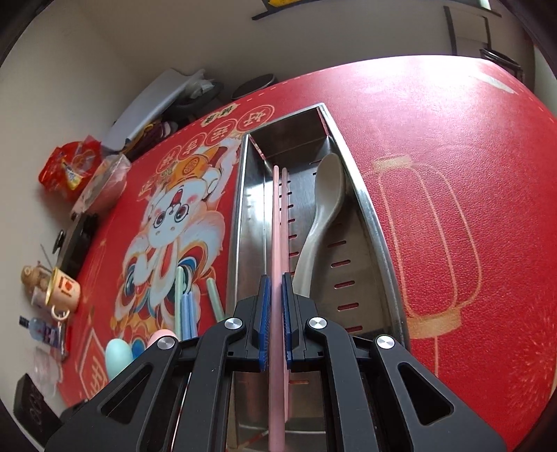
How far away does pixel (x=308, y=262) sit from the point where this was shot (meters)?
0.137 m
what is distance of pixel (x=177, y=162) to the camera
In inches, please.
14.7 in
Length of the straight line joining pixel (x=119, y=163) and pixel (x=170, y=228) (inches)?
13.6 in
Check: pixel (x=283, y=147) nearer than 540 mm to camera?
Yes
